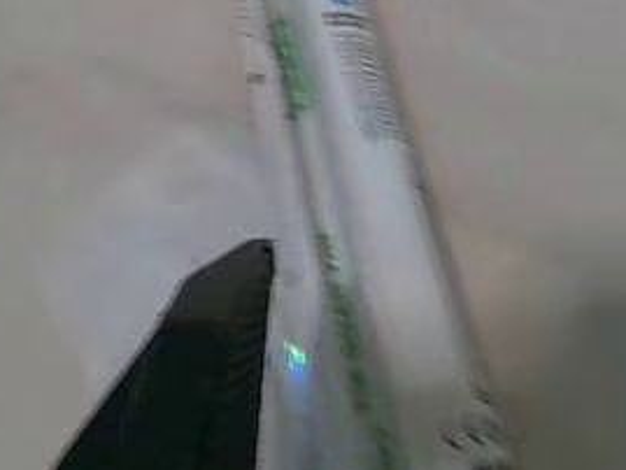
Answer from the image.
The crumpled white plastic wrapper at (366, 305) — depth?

approximately 15 centimetres

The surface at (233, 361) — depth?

approximately 9 centimetres

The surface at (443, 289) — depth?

approximately 15 centimetres

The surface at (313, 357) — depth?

approximately 15 centimetres

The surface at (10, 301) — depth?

approximately 19 centimetres

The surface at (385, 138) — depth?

approximately 17 centimetres

